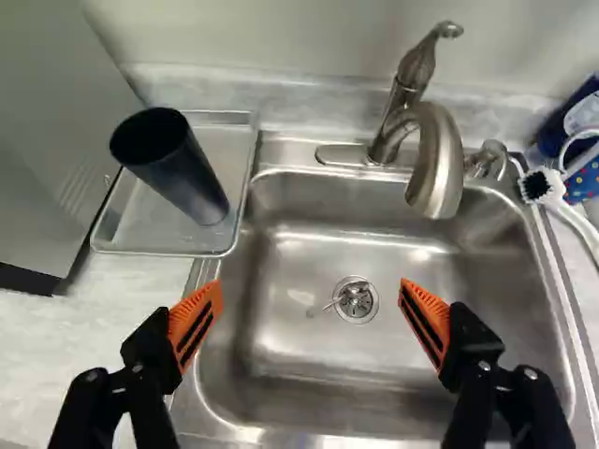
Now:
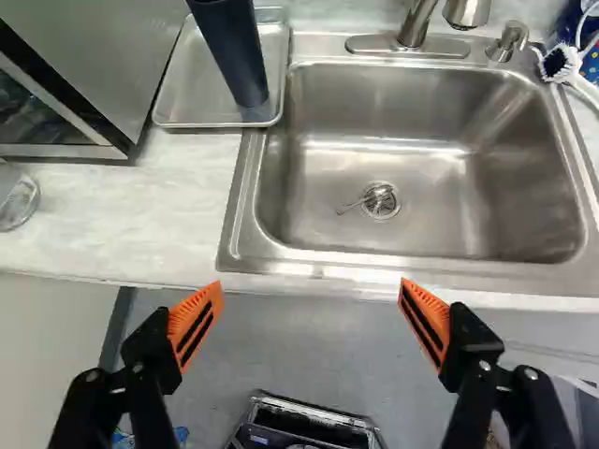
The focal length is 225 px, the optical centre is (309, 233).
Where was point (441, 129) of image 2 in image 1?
[418, 227]
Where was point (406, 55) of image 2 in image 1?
[378, 170]
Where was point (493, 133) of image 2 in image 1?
[472, 238]
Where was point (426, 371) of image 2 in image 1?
out of view
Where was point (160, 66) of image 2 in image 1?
[109, 178]
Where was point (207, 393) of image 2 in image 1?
out of view
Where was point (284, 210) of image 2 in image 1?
[247, 318]
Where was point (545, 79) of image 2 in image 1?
[525, 200]
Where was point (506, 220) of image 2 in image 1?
hidden
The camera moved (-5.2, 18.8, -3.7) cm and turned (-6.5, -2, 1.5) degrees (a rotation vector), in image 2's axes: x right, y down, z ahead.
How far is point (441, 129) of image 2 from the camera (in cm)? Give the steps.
In image 1: (418, 227)
Lens distortion: small
Without the rotation = (418, 227) rotated by (6.5, 2, -1.5) degrees = (429, 198)
Shift in y = 198 - 129 = 69 px
Pixels from centre = 198 - 233 = -35 px
Depth = (focal length * move down - pixels from centre * move ahead) / shift = (225 * 18.8 - (-35) * (-3.7)) / 69 = (4230 - 129.5) / 69 = 4100.5 / 69 = 59.4 cm
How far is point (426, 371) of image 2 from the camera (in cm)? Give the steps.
In image 1: out of view, so can't triangulate
Depth ≈ 104.5 cm
